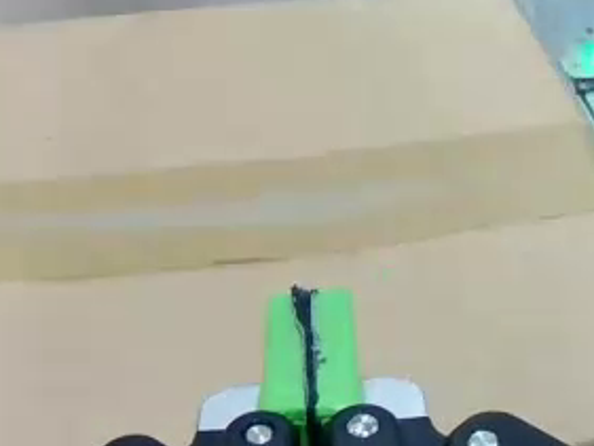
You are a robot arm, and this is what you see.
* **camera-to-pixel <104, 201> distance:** 0.295 m
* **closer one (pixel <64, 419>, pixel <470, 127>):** Pixel <64, 419>
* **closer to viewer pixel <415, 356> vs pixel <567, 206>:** Pixel <415, 356>
